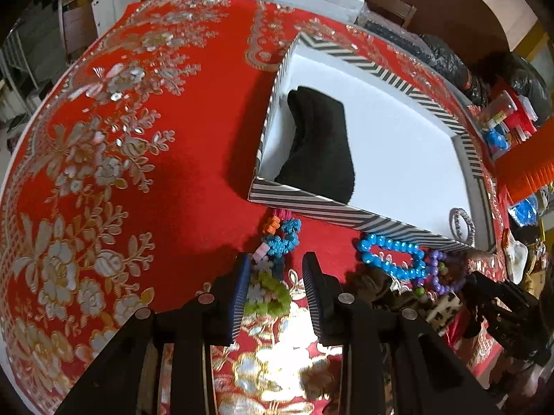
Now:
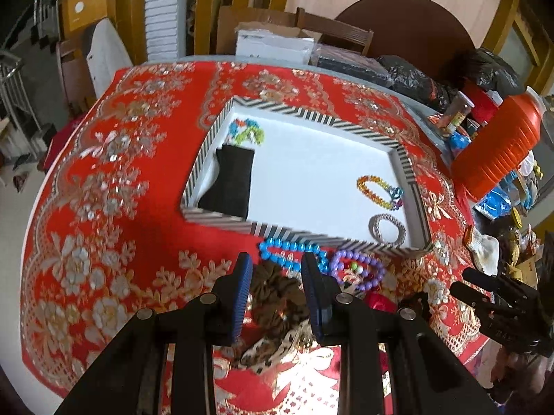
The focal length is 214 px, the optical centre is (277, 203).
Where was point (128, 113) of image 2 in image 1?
[142, 43]
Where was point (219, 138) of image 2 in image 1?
[285, 81]
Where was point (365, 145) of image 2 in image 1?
[432, 124]
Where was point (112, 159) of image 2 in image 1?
[114, 98]
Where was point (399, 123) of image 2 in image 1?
[450, 107]
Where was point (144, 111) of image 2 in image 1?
[166, 41]
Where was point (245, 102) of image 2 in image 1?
[314, 44]
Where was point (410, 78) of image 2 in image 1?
[450, 63]
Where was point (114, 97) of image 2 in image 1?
[123, 29]
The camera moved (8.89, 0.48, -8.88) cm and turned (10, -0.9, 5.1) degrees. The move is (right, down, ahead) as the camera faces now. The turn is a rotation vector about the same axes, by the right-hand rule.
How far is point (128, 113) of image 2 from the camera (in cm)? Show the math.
In image 1: (142, 43)
Lens distortion: too large to triangulate
Estimated depth ~ 32.3 cm
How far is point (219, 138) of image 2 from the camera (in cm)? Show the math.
In image 1: (285, 81)
Lens distortion: too large to triangulate
Estimated depth ~ 30.4 cm
